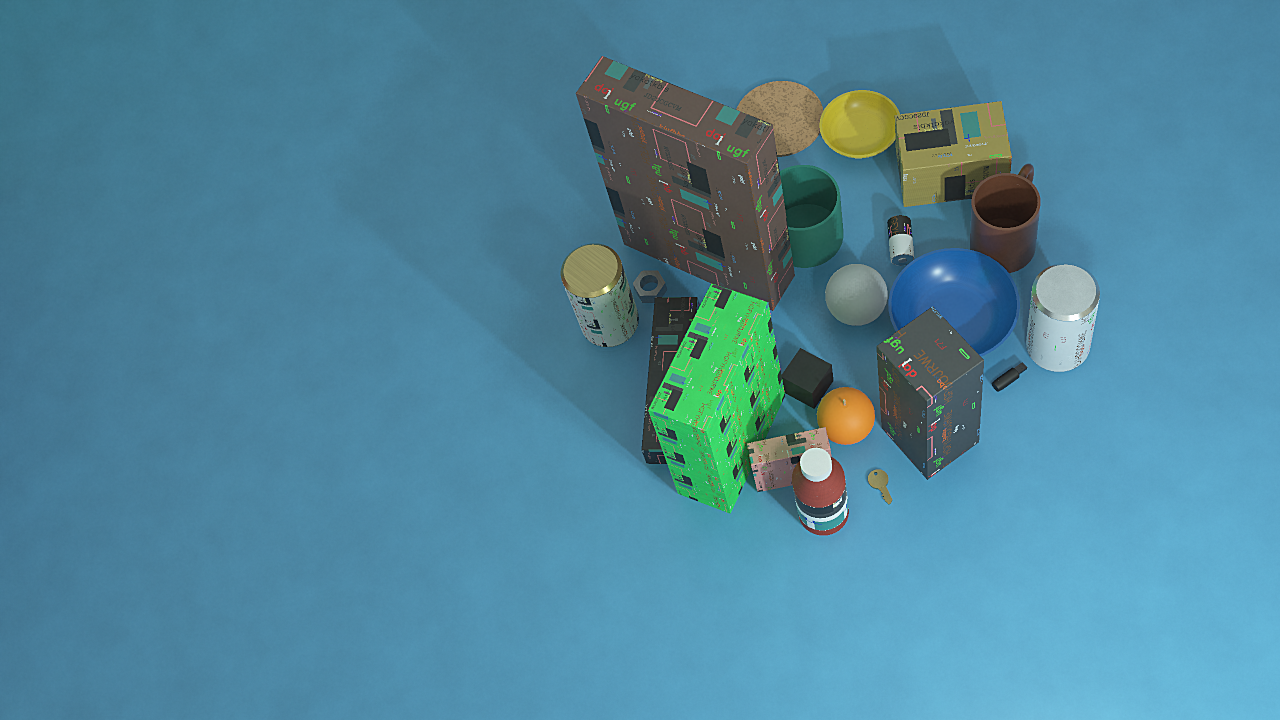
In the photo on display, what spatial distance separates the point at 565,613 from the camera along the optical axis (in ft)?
5.59

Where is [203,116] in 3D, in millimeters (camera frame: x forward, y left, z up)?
(2076, 548, 306)

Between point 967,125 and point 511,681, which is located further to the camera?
point 967,125

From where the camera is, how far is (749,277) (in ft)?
5.85

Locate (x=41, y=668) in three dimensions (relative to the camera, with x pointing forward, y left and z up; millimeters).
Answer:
(1769, 640, -330)

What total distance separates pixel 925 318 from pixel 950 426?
0.12 m

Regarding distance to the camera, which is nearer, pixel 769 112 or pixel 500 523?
pixel 500 523

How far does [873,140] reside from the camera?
1.90m

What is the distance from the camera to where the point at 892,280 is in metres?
1.82

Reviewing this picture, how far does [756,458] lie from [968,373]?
24.1 cm

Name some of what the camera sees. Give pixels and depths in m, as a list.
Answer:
- battery (900, 240): 1.811 m
- bottle (820, 492): 1.611 m

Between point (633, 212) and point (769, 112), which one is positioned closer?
point (633, 212)

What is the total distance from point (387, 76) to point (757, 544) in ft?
2.56

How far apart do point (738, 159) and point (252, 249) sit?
27.12 inches

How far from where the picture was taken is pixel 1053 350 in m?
1.70

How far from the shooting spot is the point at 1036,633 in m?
1.62

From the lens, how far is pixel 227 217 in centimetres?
200.0

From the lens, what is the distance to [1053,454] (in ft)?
5.58
